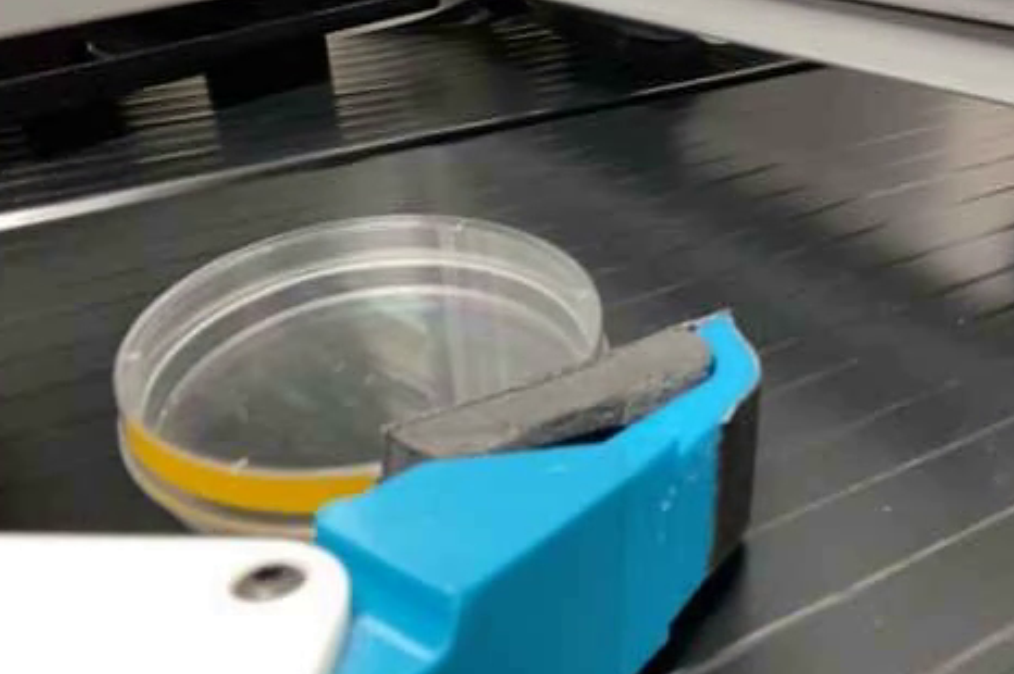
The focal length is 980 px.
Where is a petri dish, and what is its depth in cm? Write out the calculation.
Position in the image: (264, 372)
Edges: (134, 475), (524, 233)
Size in the image = sqrt((524 - 134)^2 + (475 - 233)^2) = 459 px
True size ≈ 9.8 cm
Distance from the camera = focal length * true size / size in the image = 980 * 9.8 / 459 = 20.9 cm
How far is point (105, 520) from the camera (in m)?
0.177
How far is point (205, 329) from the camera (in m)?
0.206
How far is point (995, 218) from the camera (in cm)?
28.3
